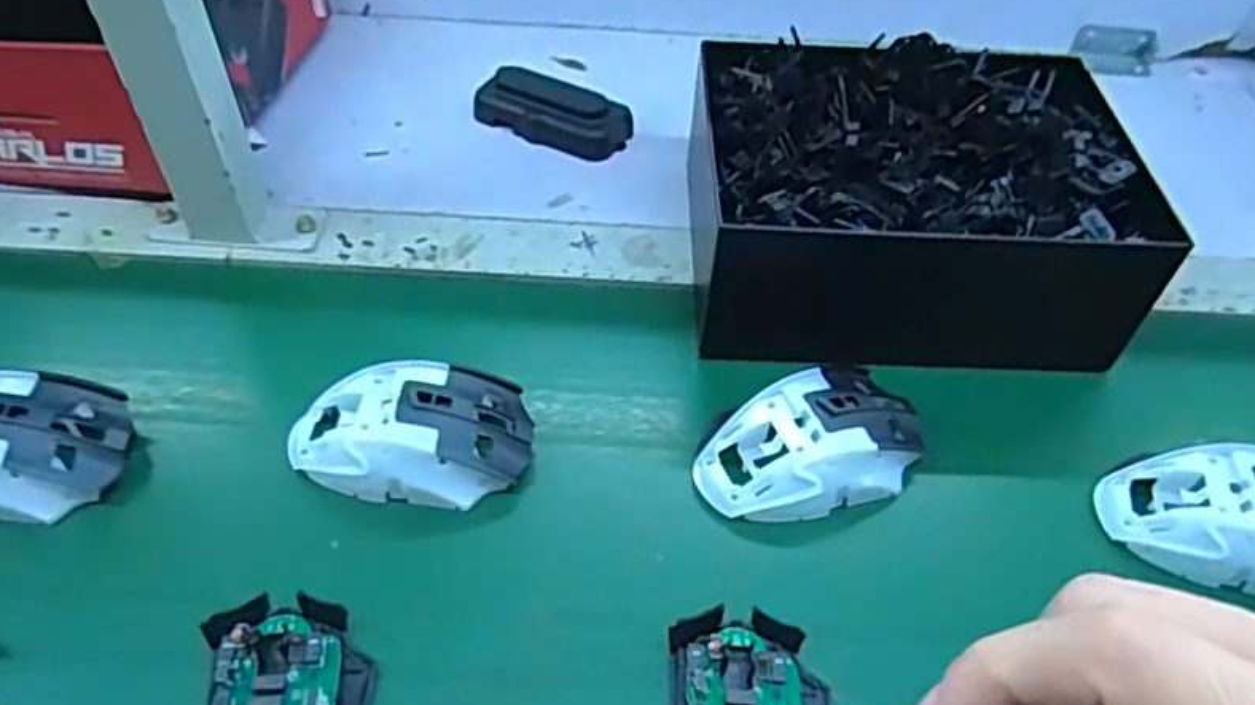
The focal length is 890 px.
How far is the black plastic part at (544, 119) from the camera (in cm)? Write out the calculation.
Endpoints: (477, 89), (631, 139)
Physical span: about 11.0 cm
Span in pixels = sqrt((631 - 477)^2 + (139 - 89)^2) = 162 px
Distance = focal length * physical span / span in pixels = 890 * 11.0 / 162 = 60.4 cm
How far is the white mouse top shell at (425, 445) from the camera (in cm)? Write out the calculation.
Endpoints: (290, 429), (534, 455)
Physical span: about 11.8 cm
Span in pixels = sqrt((534 - 290)^2 + (455 - 429)^2) = 245 px
Distance = focal length * physical span / span in pixels = 890 * 11.8 / 245 = 42.9 cm
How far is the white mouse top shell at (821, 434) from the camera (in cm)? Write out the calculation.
Endpoints: (691, 478), (916, 414)
Physical span: about 11.4 cm
Span in pixels = sqrt((916 - 691)^2 + (478 - 414)^2) = 234 px
Distance = focal length * physical span / span in pixels = 890 * 11.4 / 234 = 43.4 cm
